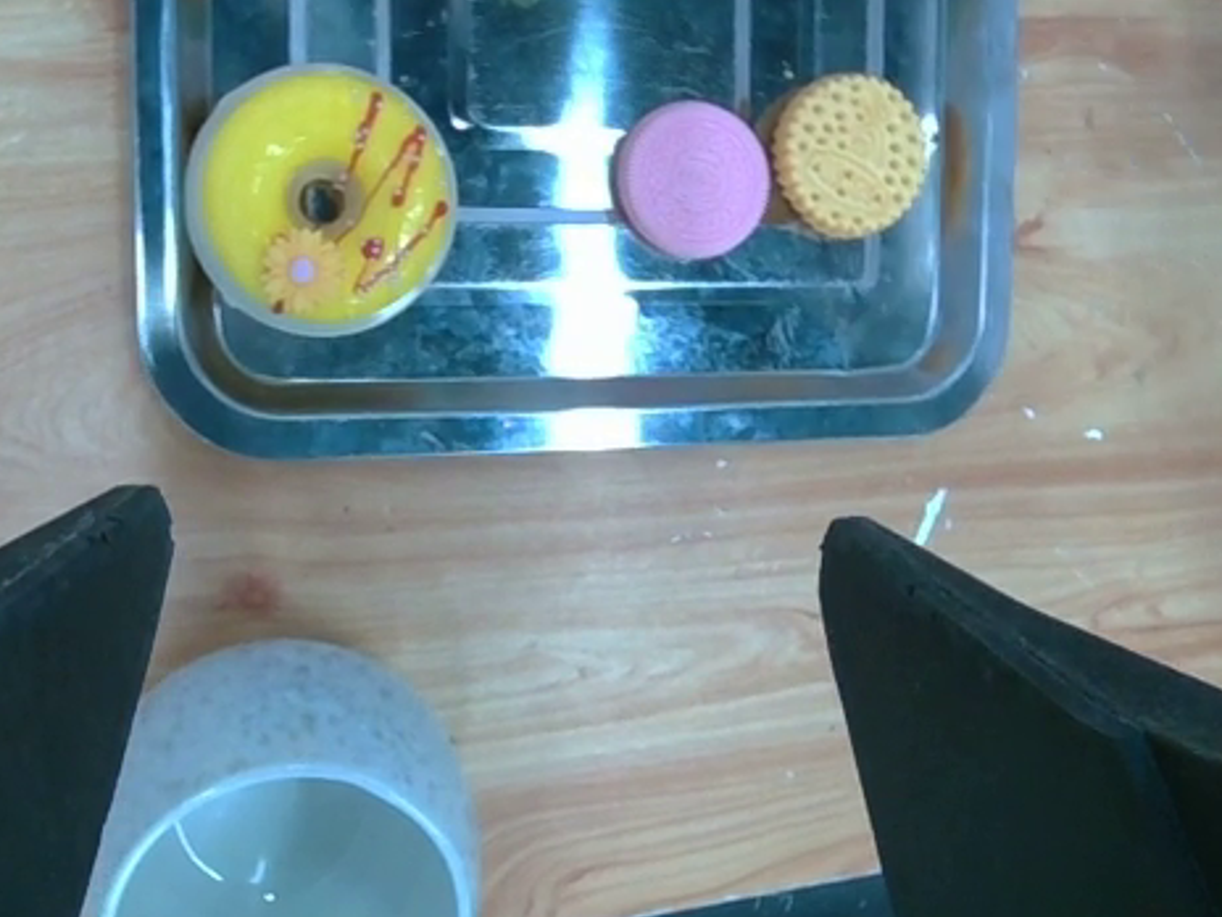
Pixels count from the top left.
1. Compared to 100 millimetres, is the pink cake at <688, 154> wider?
No.
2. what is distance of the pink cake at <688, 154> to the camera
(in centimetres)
32.6
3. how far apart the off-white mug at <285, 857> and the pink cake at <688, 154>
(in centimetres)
22.9
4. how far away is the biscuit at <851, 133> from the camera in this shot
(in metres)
0.333
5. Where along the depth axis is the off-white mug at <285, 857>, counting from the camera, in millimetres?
318
